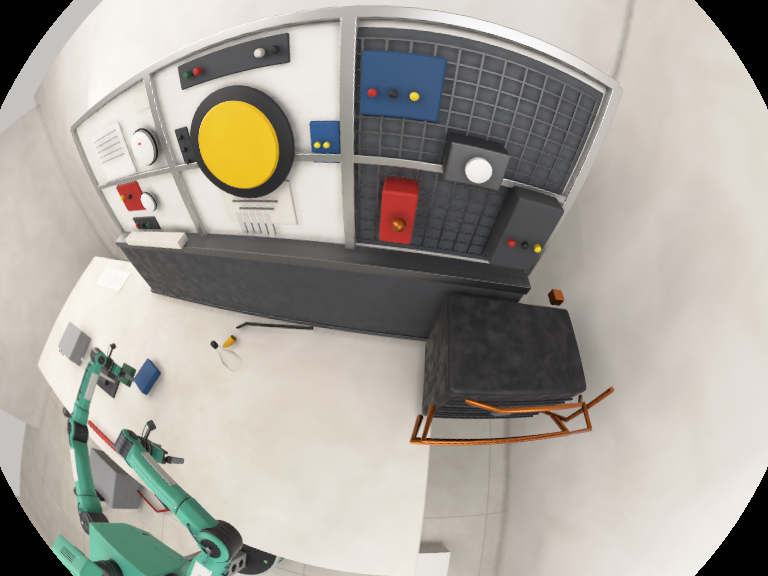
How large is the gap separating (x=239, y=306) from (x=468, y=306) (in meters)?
1.057

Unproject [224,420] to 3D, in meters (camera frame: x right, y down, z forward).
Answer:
(-0.682, 0.566, 0.840)

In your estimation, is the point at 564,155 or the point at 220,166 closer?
the point at 564,155

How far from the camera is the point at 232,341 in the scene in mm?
1050

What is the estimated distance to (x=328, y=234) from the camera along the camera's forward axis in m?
0.824

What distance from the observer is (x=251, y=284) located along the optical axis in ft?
3.184

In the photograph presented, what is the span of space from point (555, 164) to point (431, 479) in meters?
1.856

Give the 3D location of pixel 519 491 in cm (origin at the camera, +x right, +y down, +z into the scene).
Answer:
(90.4, 135.7, 114.8)

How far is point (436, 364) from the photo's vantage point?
83.4cm

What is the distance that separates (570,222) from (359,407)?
153.3cm

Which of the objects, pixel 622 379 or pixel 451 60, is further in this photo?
pixel 622 379

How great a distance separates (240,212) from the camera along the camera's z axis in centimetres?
76.2

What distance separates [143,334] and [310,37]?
64.45 inches

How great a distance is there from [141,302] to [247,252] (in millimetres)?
1172

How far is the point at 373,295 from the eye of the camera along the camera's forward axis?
930 mm

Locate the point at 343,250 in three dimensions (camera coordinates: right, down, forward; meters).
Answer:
(-0.134, -0.124, 0.833)

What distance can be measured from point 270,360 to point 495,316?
94.2 cm

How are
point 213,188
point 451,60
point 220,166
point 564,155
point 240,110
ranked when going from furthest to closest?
point 213,188 → point 220,166 → point 564,155 → point 240,110 → point 451,60

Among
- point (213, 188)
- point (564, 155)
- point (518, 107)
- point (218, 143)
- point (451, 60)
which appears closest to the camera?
point (451, 60)

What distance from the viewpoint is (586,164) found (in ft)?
1.546

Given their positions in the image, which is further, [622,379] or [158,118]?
[622,379]

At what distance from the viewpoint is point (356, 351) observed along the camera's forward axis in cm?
110.3

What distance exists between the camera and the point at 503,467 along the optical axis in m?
1.414
